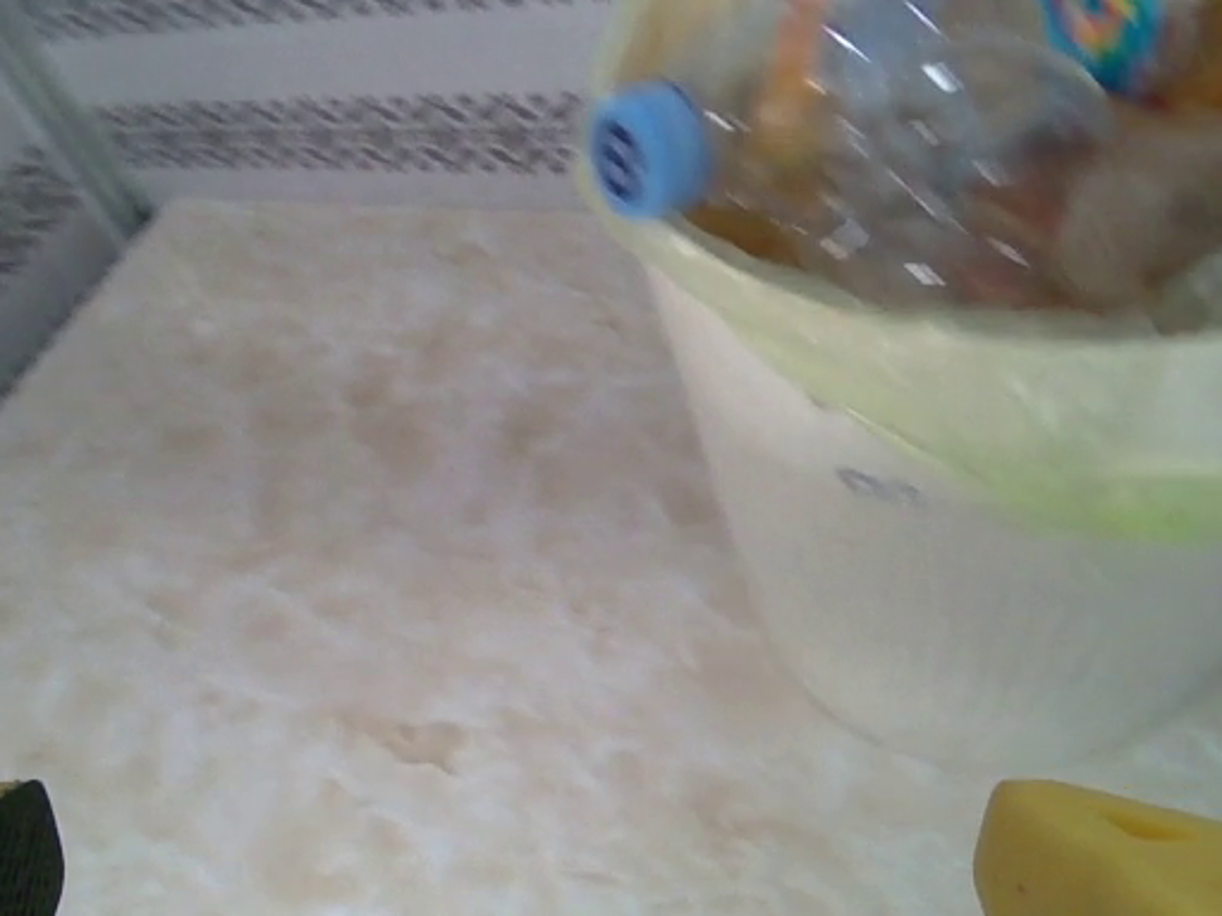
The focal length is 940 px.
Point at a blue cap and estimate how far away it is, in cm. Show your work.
Location: (651, 151)
Endpoints: (631, 87), (669, 213)
Size in the image = √((669 - 631)² + (213 - 87)²) = 132 px
Actual size ≈ 3.1 cm
Depth = focal length × actual size / size in the image = 940 × 3.1 / 132 = 22.1 cm
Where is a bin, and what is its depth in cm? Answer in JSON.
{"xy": [1003, 529], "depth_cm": 24.9}
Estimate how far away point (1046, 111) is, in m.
0.237
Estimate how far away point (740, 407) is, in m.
0.273
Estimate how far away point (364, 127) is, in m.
0.752
